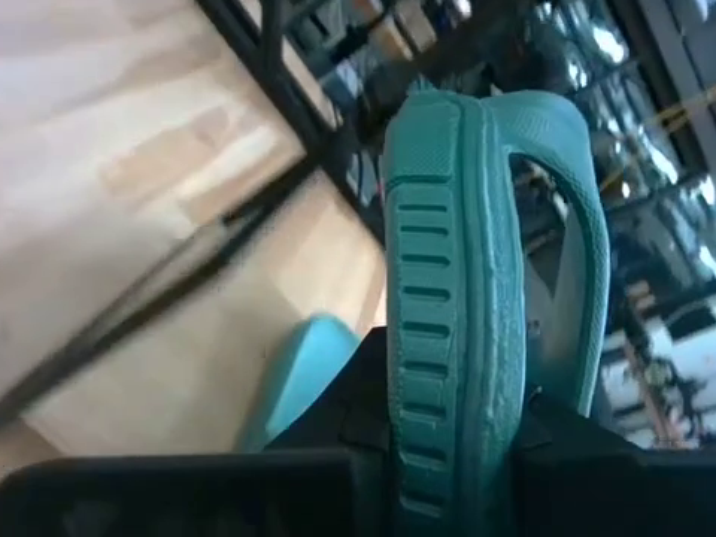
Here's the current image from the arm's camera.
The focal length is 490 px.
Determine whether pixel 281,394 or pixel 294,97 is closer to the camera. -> pixel 281,394
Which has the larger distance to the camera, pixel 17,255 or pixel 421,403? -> pixel 17,255
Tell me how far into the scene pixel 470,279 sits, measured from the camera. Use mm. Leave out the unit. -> 71
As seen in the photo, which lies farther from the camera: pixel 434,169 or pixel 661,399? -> pixel 661,399
